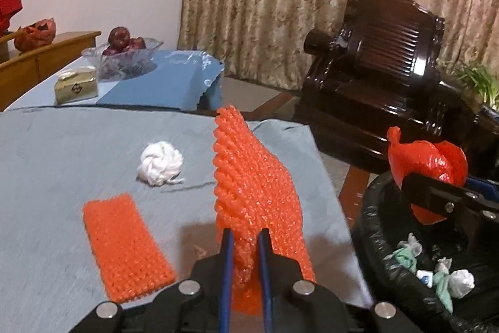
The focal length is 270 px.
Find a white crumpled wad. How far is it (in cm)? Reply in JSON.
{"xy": [159, 164], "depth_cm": 33.6}
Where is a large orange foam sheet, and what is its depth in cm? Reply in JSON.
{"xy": [257, 188], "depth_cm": 14.6}
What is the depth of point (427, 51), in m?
1.316
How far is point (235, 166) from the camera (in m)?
0.152
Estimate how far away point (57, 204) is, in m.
0.291
